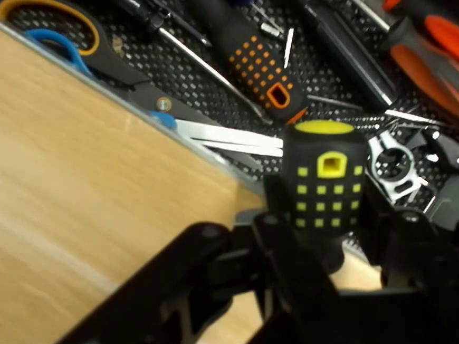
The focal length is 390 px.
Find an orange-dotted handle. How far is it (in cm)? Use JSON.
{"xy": [254, 61], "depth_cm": 32.9}
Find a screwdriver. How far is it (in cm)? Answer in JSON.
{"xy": [326, 179], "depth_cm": 14.7}
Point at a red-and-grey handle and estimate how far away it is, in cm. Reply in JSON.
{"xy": [451, 89], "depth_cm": 32.7}
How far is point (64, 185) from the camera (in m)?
0.169
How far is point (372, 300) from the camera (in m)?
0.091
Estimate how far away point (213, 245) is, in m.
0.112
